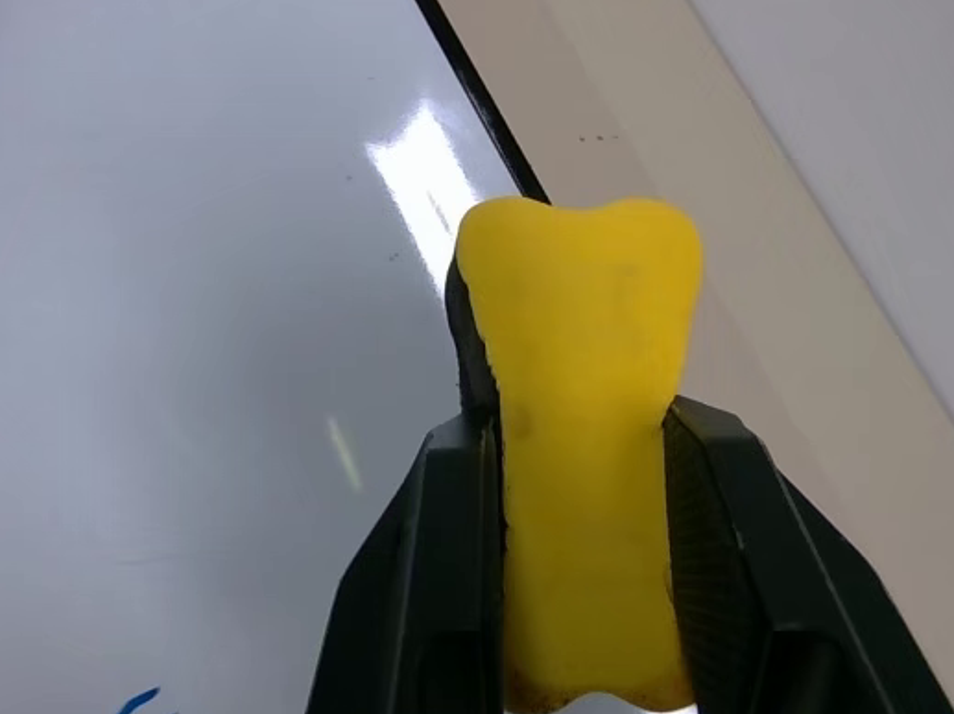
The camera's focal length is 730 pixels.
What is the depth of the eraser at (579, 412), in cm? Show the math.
True size ≈ 6.2 cm
Opposite edges: (579, 209), (579, 696)
Size in pixels = 696 − 209 = 487 px
Distance from the camera = focal length × true size / size in pixels = 730 × 6.2 / 487 = 9.3 cm
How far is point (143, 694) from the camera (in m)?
0.144
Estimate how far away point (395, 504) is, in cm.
7.7
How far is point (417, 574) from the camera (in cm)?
6.6
